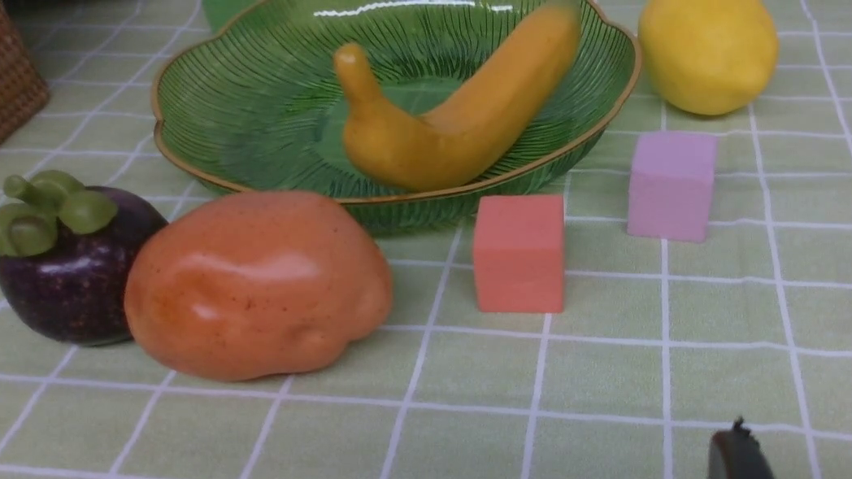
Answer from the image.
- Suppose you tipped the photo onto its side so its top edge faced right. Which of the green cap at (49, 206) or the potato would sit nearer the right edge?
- The green cap.
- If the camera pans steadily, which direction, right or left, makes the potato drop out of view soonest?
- Right.
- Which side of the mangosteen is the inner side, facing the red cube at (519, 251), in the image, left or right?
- Right.
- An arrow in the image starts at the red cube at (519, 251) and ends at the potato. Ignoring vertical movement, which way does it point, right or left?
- Left.
